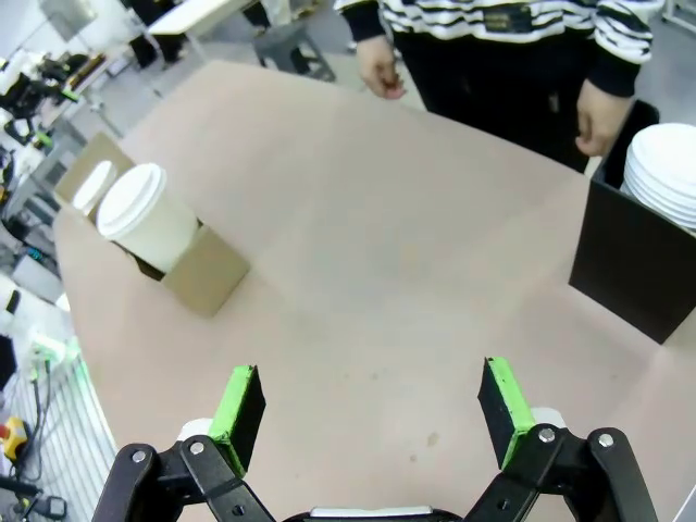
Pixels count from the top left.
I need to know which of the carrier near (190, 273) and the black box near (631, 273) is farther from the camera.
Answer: carrier
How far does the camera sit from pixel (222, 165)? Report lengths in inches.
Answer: 24.1
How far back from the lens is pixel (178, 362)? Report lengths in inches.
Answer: 17.2
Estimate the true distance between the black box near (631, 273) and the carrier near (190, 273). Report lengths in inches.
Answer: 16.4
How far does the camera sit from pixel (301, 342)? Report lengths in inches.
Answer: 15.6
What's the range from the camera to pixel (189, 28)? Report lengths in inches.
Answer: 53.9
